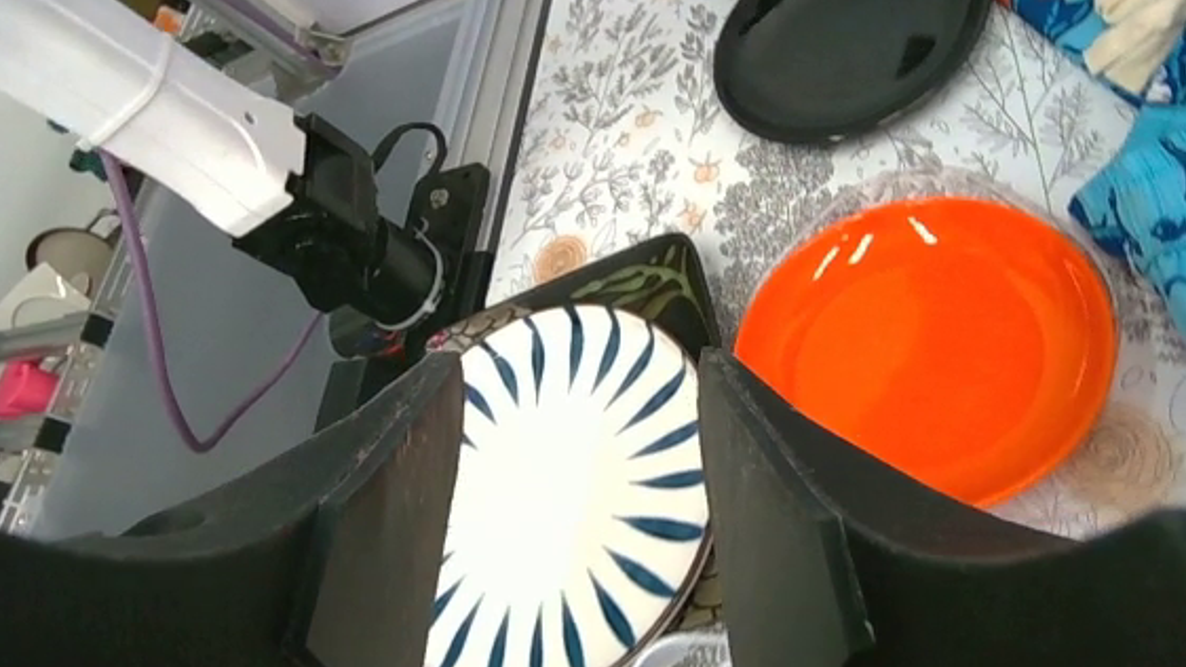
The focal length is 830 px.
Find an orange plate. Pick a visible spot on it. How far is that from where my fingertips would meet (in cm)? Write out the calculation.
Where the fingertips would meet: pixel (579, 367), depth ≈ 14.9 cm
Orange plate: pixel (929, 347), depth ≈ 34.9 cm
Ahead = object depth - fingertip depth = 34.9 - 14.9 = 20.0 cm
Right of the fingertips ≈ 14.6 cm
Down from the fingertips ≈ 1.7 cm
Distance = sqrt(ahead^2 + right^2 + down^2) = sqrt(20.0^2 + 14.6^2 + 1.7^2) = 24.8 cm
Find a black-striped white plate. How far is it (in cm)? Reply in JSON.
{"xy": [566, 526], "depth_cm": 39.4}
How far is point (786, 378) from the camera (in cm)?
37.3
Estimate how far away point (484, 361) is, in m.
0.474
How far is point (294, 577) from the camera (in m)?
0.066
